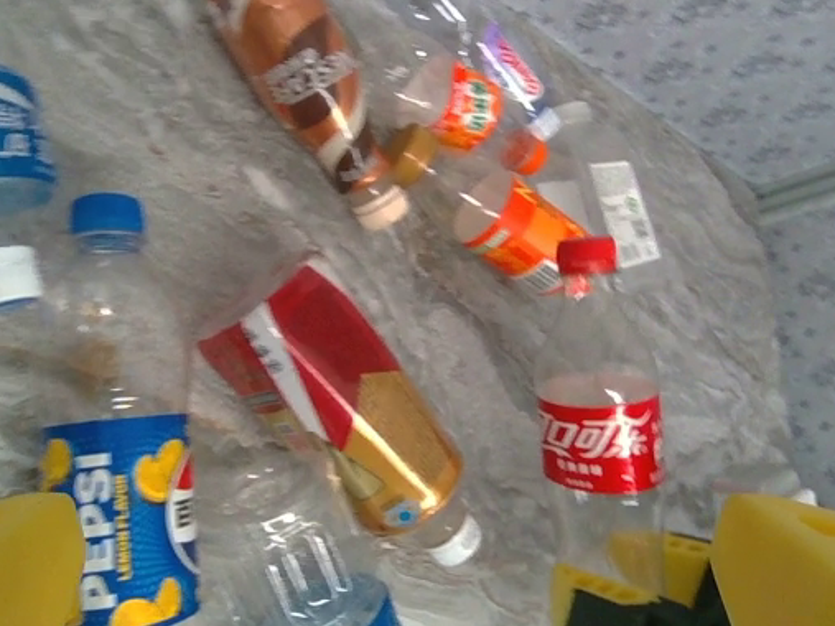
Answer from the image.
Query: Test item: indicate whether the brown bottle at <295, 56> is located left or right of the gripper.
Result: Left.
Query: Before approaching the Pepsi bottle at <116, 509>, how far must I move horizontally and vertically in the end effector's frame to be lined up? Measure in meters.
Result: 0.101 meters left; 0.101 meters down.
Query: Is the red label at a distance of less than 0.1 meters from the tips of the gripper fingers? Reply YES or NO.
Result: NO.
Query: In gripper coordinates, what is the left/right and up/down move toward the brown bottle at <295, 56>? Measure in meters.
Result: 0.053 meters left; 0.035 meters up.
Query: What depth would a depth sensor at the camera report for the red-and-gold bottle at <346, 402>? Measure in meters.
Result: 0.297 meters.
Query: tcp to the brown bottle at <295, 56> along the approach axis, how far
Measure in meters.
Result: 0.292 meters.
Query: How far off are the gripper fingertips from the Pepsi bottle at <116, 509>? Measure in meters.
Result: 0.178 meters.
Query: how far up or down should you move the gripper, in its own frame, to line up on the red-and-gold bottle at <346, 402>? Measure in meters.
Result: 0.104 meters down.
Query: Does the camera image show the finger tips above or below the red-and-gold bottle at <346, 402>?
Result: Below.
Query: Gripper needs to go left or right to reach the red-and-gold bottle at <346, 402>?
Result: Left.
